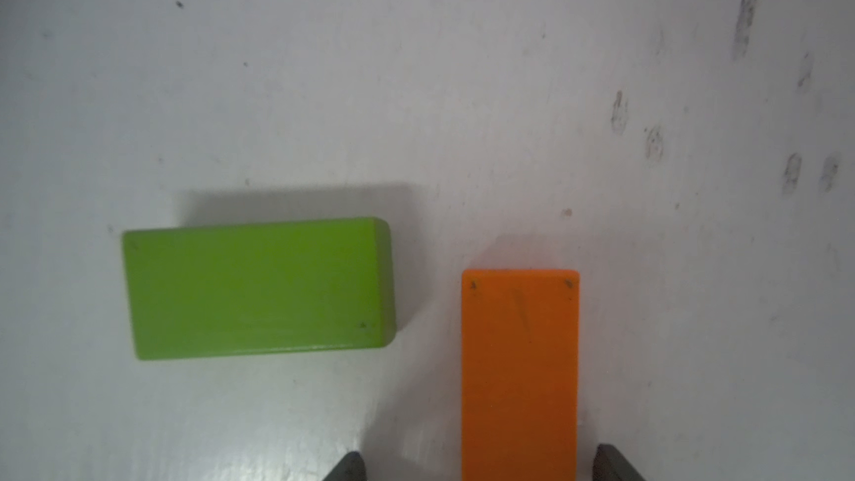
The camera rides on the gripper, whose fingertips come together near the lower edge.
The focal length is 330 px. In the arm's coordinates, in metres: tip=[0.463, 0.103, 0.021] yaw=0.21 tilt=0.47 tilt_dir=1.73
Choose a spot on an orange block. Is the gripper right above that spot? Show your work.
Orange block: at (520, 408)
Where the gripper would land: (467, 468)
Offset right in the image ≈ 0.011 m
Offset up in the image ≈ 0.022 m
Image right, in the arm's axes = (cos(yaw), sin(yaw)) = (cos(0.21), sin(0.21)) = (0.978, 0.208)
Image up, in the arm's axes = (-sin(yaw), cos(yaw)) = (-0.208, 0.978)
Move = offset right × image right + offset up × image up = 0.011 × (0.978, 0.208) + 0.022 × (-0.208, 0.978) = (0.006, 0.024) m
New position = tip + move = (0.463, 0.103) + (0.006, 0.024) = (0.469, 0.127) m
Distance to move = √(0.006² + 0.024²) = 0.025 m
Lined up (within 0.02 m)? 0.025 ≥ 0.02, so no
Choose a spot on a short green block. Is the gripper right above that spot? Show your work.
Short green block: at (259, 288)
Where the gripper would land: (467, 468)
Offset right in the image ≈ -0.051 m
Offset up in the image ≈ 0.049 m
Image right, in the arm's axes = (cos(yaw), sin(yaw)) = (cos(0.21), sin(0.21)) = (0.978, 0.208)
Image up, in the arm's axes = (-sin(yaw), cos(yaw)) = (-0.208, 0.978)
Move = offset right × image right + offset up × image up = -0.051 × (0.978, 0.208) + 0.049 × (-0.208, 0.978) = (-0.060, 0.037) m
New position = tip + move = (0.463, 0.103) + (-0.060, 0.037) = (0.403, 0.140) m
Distance to move = √((-0.060)² + 0.037²) = 0.070 m
Lined up (within 0.02 m)? 0.070 ≥ 0.02, so no
